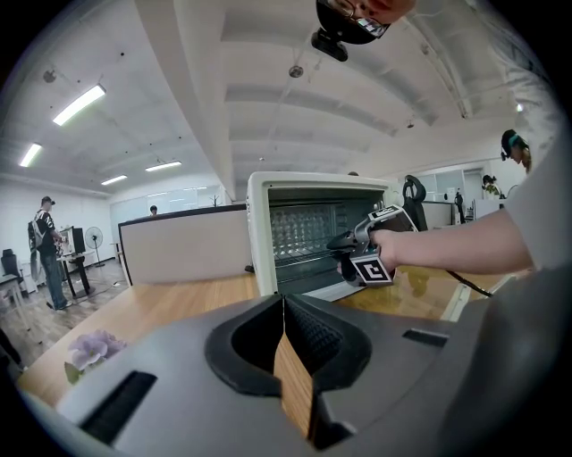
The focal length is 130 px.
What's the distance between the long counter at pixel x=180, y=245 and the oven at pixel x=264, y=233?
39.5 centimetres
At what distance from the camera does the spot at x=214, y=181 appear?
423.5 centimetres
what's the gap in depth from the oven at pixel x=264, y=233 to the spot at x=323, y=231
30.6 centimetres
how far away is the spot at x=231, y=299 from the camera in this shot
31.2 centimetres
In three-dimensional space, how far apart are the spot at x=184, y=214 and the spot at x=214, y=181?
459.6 centimetres
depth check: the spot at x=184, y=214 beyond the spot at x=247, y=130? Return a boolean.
False
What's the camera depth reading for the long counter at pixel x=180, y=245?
41.8 centimetres
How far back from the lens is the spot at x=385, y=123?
290.2 centimetres
